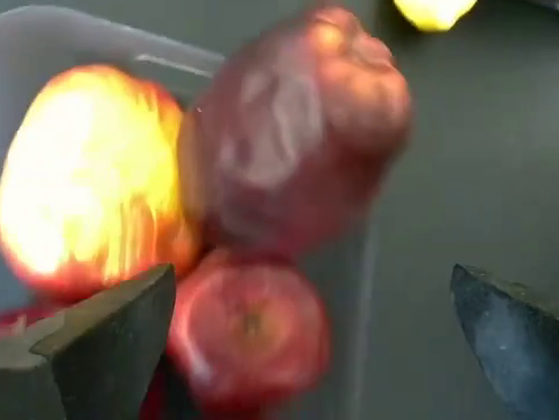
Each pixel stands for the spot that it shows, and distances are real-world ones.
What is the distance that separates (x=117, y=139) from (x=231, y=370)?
84 mm

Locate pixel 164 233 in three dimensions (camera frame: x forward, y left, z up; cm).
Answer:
(12.6, 3.8, -0.8)

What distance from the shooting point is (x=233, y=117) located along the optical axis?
0.10m

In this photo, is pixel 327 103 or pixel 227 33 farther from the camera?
pixel 227 33

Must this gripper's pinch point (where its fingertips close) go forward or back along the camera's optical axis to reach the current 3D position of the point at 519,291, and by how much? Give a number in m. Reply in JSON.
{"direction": "back", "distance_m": 0.026}

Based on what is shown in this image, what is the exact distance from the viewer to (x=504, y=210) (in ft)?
0.93

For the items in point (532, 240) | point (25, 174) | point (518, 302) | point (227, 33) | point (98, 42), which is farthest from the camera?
point (532, 240)

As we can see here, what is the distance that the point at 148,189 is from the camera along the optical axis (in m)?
0.12

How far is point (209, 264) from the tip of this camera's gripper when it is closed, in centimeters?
4.1

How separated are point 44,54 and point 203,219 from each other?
14.2 centimetres

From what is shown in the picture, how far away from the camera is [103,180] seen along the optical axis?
12.0 centimetres

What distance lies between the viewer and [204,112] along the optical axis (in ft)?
0.37

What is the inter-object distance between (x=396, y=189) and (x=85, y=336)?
8.72 inches

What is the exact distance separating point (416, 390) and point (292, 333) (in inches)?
6.06

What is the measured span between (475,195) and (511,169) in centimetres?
4.4

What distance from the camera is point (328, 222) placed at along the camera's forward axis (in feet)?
0.35

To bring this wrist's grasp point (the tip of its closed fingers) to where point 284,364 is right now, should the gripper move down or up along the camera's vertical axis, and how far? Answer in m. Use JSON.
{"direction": "down", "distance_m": 0.031}

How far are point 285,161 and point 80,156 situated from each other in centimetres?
7.2

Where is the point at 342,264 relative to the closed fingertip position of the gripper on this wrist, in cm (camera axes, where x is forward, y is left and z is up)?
(12.2, -2.8, -1.3)

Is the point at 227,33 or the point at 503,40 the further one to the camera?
the point at 503,40

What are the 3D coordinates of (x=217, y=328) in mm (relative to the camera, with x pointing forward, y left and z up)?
(122, 20, -38)

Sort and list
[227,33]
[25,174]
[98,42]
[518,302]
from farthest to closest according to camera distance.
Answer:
[227,33] → [98,42] → [25,174] → [518,302]

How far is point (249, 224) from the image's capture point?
0.11m

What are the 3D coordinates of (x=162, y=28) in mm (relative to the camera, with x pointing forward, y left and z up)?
(212, 66, 102)

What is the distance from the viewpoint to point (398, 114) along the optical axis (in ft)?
0.30

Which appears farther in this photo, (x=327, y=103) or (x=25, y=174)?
(x=25, y=174)

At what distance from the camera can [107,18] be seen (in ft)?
0.67
